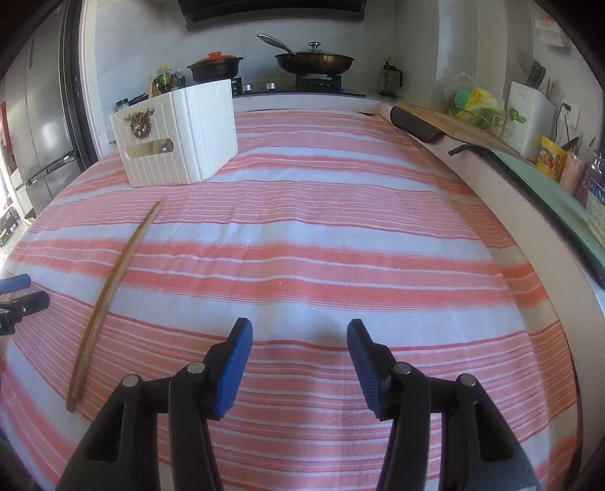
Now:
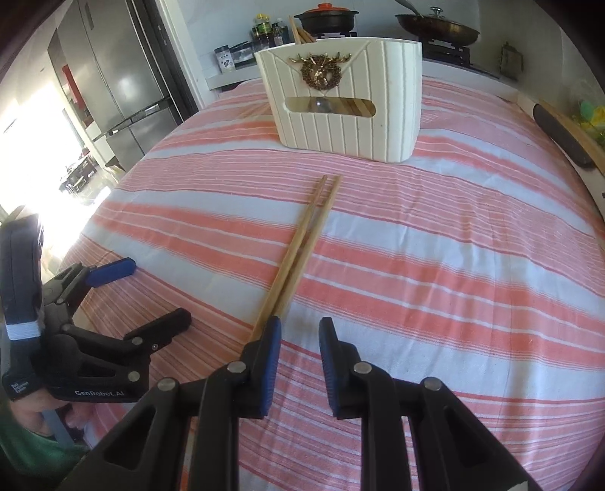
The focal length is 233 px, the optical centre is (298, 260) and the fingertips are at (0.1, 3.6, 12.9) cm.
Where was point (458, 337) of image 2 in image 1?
[197, 289]
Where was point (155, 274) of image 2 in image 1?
[40, 283]
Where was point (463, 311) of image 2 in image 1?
[206, 270]
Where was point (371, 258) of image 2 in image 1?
[149, 247]
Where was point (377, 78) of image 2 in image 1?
[170, 121]
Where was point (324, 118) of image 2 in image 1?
[148, 160]
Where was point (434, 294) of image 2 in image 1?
[182, 261]
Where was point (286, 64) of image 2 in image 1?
[123, 122]
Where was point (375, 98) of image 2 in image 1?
[171, 136]
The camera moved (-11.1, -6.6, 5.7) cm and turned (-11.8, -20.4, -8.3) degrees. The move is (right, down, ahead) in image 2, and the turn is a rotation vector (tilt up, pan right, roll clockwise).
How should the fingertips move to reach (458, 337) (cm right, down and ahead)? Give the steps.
Same point in image 1: (197, 289)
Lens distortion: too large to triangulate
Depth by eye ≈ 11.0 cm
Right of the camera ≈ 9.7 cm
Down from the camera ≈ 4.6 cm
Offset = (right, down, depth) - fingertips = (9.7, 4.6, 11.0) - (0.1, 3.6, 12.9) = (9.6, 1.0, -1.9) cm
Between the fingers? no
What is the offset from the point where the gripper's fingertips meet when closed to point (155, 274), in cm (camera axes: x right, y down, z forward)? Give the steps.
Same point in image 1: (40, 283)
Lens distortion: too large to triangulate
Depth by eye ≈ 18.3 cm
Right of the camera ≈ -13.0 cm
Down from the camera ≈ 1.3 cm
Offset = (right, down, depth) - fingertips = (-13.0, 1.3, 18.3) - (0.1, 3.6, 12.9) = (-13.1, -2.3, 5.4) cm
Between the fingers? no
